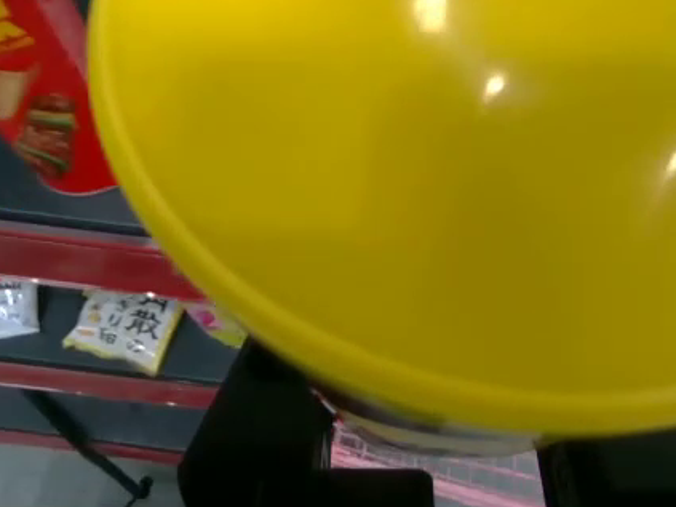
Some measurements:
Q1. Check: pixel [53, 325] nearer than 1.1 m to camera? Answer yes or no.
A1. yes

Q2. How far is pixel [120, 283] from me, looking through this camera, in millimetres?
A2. 342 mm

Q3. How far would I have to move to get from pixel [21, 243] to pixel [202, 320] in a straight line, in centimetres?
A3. 36.7 cm

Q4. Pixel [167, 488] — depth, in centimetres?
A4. 110.5 cm

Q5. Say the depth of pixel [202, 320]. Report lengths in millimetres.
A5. 687 mm

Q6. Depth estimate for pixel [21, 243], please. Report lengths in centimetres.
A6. 33.2 cm

